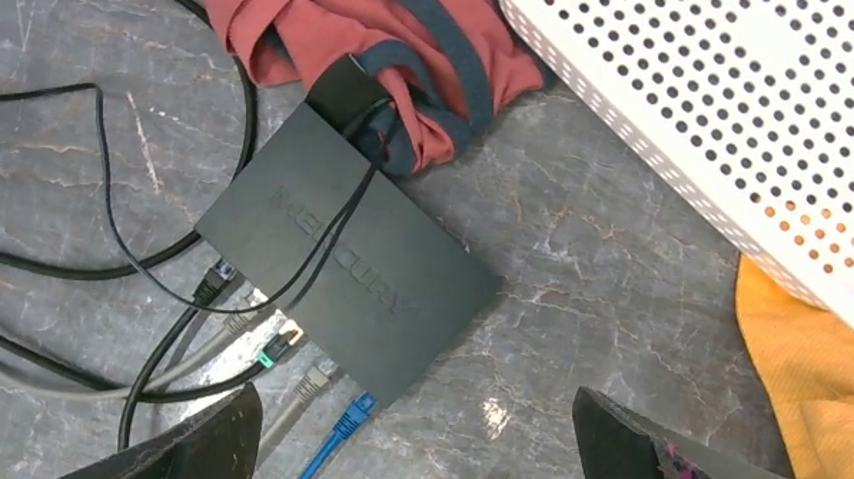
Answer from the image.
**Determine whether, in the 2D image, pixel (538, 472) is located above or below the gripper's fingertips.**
Below.

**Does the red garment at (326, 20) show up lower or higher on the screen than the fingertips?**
Higher.

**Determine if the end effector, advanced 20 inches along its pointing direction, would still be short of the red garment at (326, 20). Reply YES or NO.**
NO.

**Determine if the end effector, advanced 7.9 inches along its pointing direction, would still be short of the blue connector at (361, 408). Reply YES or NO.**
NO.

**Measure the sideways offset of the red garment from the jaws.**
2.0 inches to the left.

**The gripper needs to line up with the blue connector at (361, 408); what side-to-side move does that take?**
1.4 inches to the left.

